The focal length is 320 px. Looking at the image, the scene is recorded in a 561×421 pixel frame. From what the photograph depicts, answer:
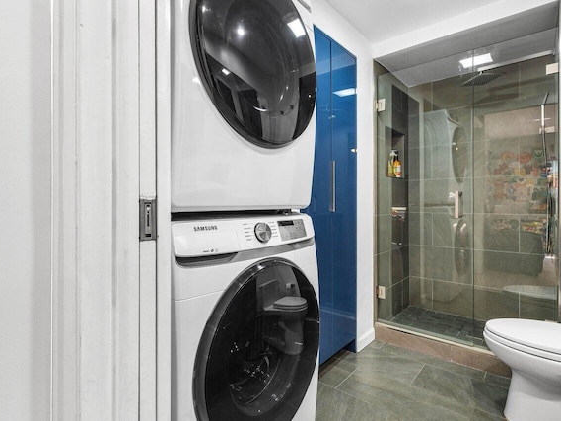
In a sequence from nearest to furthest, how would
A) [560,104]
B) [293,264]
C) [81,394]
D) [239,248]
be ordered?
[81,394] → [239,248] → [293,264] → [560,104]

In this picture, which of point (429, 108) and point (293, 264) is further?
point (429, 108)

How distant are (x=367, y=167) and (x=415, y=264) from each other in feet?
3.62

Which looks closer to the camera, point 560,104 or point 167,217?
point 167,217

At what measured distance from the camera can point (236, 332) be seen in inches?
34.1

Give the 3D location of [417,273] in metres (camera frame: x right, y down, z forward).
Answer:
(1.23, 0.57, 2.89)

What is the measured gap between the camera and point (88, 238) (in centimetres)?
57

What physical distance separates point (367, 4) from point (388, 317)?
7.48ft

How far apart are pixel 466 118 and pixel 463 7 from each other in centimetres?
84

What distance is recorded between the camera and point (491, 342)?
161cm

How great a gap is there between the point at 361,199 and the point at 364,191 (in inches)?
3.0

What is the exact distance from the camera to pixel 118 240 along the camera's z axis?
60 centimetres

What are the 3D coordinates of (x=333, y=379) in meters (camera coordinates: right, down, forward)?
(0.32, 1.02, 1.93)

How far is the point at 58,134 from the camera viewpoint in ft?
1.96

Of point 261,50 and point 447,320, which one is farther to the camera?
point 447,320

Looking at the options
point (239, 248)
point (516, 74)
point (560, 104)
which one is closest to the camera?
point (239, 248)

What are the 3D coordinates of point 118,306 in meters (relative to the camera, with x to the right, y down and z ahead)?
(-0.31, 0.19, 0.60)

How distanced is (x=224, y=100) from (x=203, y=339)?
603mm

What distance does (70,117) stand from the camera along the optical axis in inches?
22.8

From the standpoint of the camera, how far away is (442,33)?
88.8 inches

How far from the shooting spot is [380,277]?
2590 millimetres

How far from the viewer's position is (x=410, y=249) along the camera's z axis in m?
2.88

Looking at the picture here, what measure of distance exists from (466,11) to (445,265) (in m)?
1.91
